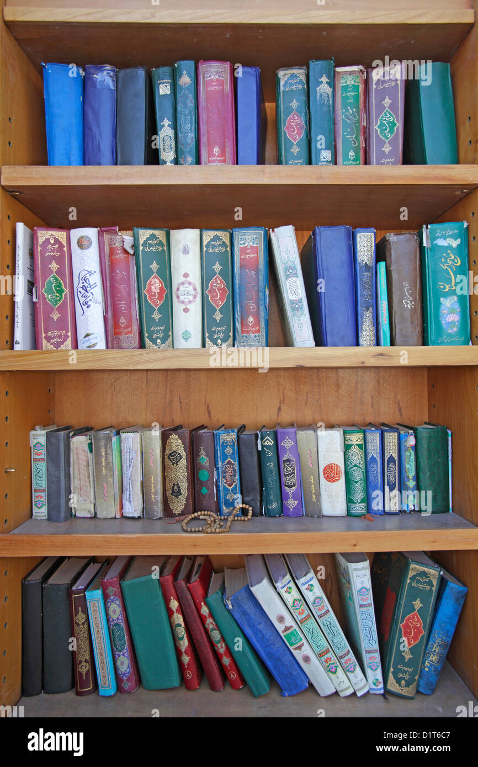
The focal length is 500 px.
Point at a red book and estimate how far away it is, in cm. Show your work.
Position in the image: (179, 627)
Opposite edges: (169, 558), (193, 688)
Span in the image = √((193 − 169)² + (688 − 558)²) = 132 px
Real span ≈ 23.1 cm
Distance from the camera = focal length × real span ÷ span in the image = 500 × 23.1 ÷ 132 = 87.5 cm
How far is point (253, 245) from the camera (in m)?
0.84
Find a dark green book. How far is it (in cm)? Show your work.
Position in the image: (403, 614)
Opposite edges: (402, 696), (405, 552)
Span in the image = √((405 − 402)² + (696 − 552)²) = 144 px
Real span ≈ 24.7 cm
Distance from the camera = focal length × real span ÷ span in the image = 500 × 24.7 ÷ 144 = 85.8 cm
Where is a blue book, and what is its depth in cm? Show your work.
Position in the image: (100, 636)
Opposite edges: (105, 562), (106, 694)
Span in the image = √((106 − 105)² + (694 − 562)²) = 132 px
Real span ≈ 22.7 cm
Distance from the camera = focal length × real span ÷ span in the image = 500 × 22.7 ÷ 132 = 86.0 cm
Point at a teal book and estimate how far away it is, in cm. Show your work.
Position in the image: (150, 624)
Opposite edges: (138, 557), (161, 688)
Span in the image = √((161 − 138)² + (688 − 557)²) = 133 px
Real span ≈ 23.1 cm
Distance from the camera = focal length × real span ÷ span in the image = 500 × 23.1 ÷ 133 = 86.8 cm
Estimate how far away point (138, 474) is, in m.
0.89
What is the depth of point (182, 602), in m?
0.85
